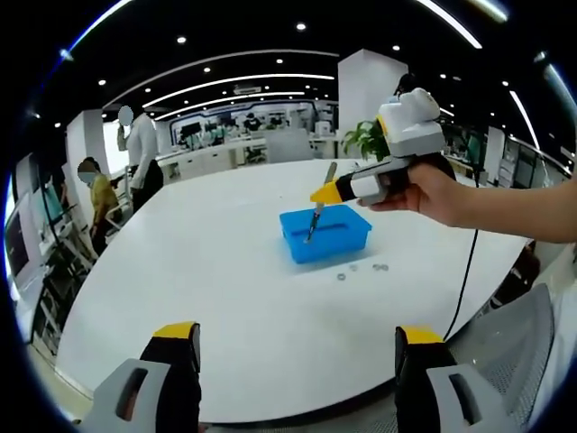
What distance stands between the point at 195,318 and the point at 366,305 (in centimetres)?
27.4

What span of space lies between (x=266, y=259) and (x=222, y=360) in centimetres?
21.5

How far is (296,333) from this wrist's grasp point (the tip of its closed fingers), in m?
0.148

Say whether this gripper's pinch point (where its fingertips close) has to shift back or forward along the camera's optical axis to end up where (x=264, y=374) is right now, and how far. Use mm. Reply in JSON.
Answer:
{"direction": "forward", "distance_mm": 70}

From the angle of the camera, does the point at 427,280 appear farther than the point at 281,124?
No

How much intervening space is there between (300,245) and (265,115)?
516.7 centimetres

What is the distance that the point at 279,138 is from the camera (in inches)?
62.33

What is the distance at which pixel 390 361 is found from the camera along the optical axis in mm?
186

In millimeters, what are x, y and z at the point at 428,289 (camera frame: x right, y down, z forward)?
(236, 103, 278)

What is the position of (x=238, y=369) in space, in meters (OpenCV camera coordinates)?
(-0.077, 0.176, 0.189)

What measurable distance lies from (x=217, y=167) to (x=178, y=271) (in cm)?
234.2

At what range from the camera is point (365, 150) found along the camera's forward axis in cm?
68.2

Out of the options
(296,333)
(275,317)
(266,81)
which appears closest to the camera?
(296,333)

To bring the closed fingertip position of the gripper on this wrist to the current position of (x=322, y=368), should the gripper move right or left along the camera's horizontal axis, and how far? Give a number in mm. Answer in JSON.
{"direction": "right", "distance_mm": 26}

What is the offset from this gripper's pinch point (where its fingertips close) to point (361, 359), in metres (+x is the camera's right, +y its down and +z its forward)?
(0.078, 0.105, 0.081)

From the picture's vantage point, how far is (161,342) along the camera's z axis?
6.4 cm

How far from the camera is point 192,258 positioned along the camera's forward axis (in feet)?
1.244

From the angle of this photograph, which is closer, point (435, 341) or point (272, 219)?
point (435, 341)

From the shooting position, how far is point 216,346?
0.215 m

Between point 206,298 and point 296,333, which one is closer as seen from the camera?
point 296,333

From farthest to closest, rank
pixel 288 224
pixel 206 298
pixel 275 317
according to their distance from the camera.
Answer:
pixel 288 224 > pixel 206 298 > pixel 275 317

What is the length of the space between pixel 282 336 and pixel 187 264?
0.264 m

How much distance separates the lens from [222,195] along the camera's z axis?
68.9cm

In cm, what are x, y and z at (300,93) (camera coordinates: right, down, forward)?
(4.9, -381.1, 422.3)

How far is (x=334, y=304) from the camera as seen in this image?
27.7 cm

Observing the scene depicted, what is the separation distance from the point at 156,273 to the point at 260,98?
5.411m

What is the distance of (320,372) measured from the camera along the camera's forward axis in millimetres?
188
